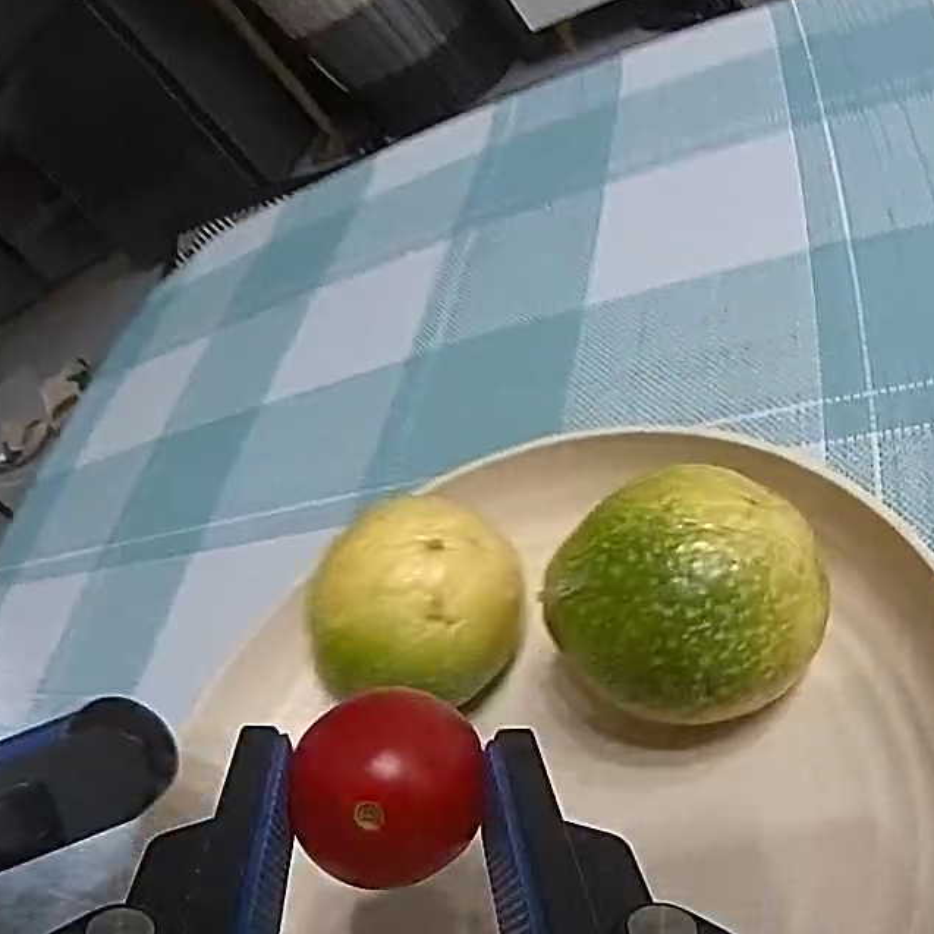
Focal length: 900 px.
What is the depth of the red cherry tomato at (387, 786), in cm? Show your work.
Actual span: about 2.8 cm
Edge pixels: (387, 689), (387, 889)
Apparent span = 889 - 689 = 200 px
Depth = focal length * actual span / apparent span = 900 * 2.8 / 200 = 12.6 cm
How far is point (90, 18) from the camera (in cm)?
191.0
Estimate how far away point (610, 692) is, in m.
0.17
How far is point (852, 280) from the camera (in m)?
0.23
